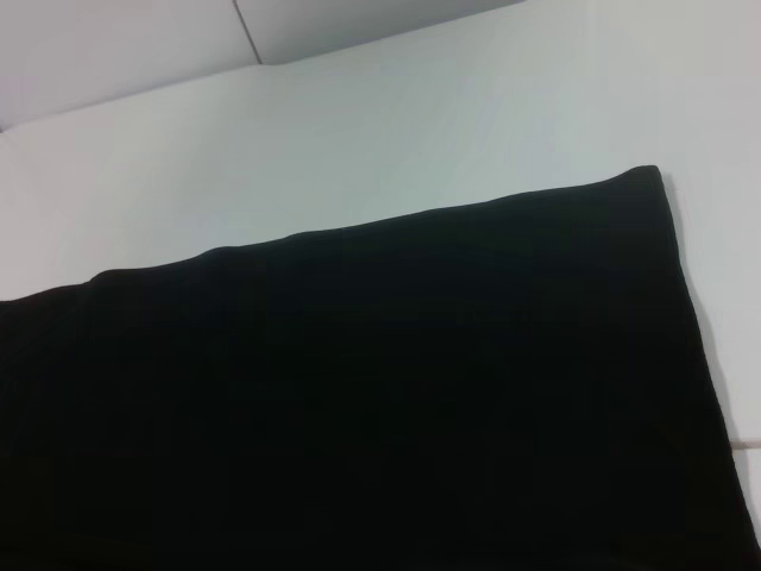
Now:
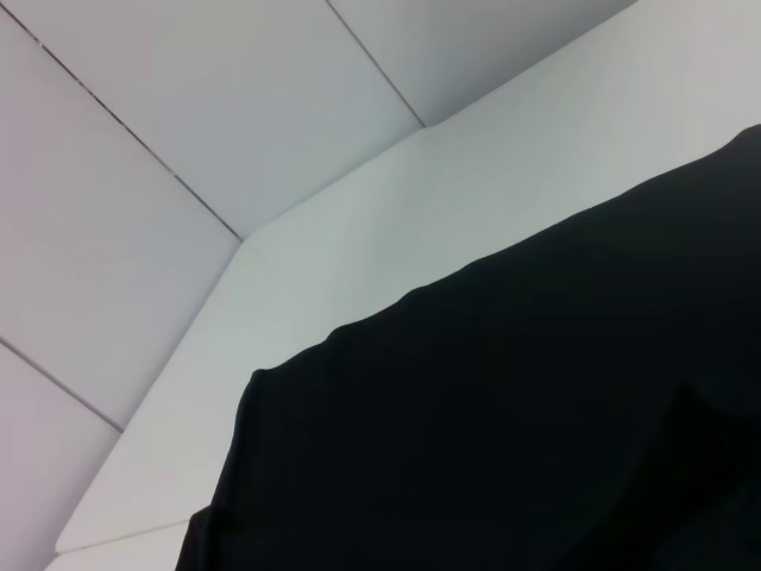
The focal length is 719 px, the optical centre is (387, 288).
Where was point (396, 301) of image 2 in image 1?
[194, 256]
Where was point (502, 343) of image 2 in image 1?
[323, 341]
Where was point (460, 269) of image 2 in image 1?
[283, 239]
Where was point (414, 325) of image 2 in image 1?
[212, 293]
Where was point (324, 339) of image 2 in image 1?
[86, 280]
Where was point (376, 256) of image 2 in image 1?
[175, 196]
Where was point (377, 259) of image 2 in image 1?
[176, 201]
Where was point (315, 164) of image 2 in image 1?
[118, 67]
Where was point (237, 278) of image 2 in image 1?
out of view
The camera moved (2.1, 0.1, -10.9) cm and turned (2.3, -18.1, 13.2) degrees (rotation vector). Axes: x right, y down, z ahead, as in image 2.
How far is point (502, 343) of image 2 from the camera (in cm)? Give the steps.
Same point in image 1: (323, 341)
Lens distortion: small
With the camera's turn undone = (323, 341) rotated by (-2.3, 18.1, -13.2) degrees = (569, 359)
Shift in x = 569 − 502 = 67 px
Pixels from centre = 569 − 387 = 182 px
Depth = (focal length × move right − pixels from centre × move ahead) ÷ shift = (719 × 2.1 − 182 × (-10.9)) ÷ 67 = (1509.9 − (-1983.8)) ÷ 67 = 3493.7 ÷ 67 = 52.1 cm
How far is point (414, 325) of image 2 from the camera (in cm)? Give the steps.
Same point in image 1: (212, 293)
Lens distortion: small
With the camera's turn undone = (212, 293) rotated by (-2.3, 18.1, -13.2) degrees = (449, 334)
Shift in x = 449 − 414 = 35 px
Pixels from centre = 449 − 387 = 62 px
Depth = (focal length × move right − pixels from centre × move ahead) ÷ shift = (719 × 2.1 − 62 × (-10.9)) ÷ 35 = (1509.9 − (-675.8)) ÷ 35 = 2185.7 ÷ 35 = 62.4 cm
